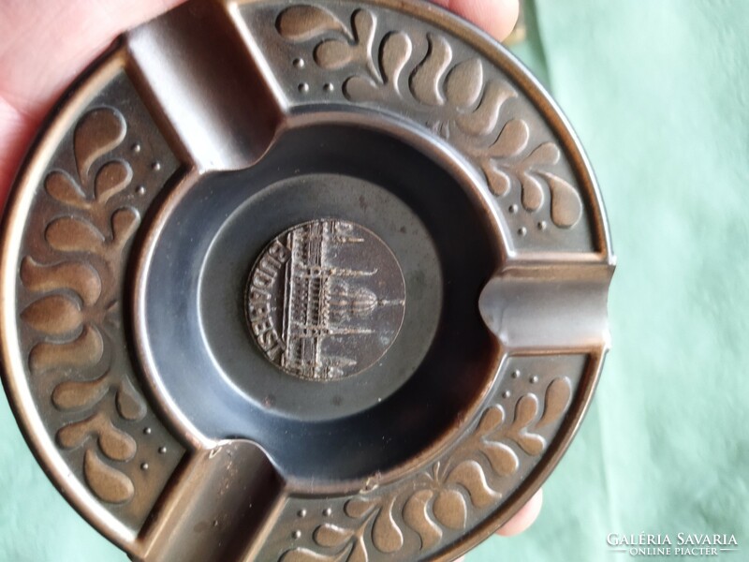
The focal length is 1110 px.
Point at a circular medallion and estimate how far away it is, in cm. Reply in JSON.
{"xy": [325, 300], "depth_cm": 20.4}
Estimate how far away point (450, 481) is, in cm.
19.4
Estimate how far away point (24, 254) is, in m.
0.18
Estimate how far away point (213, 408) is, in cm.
19.9
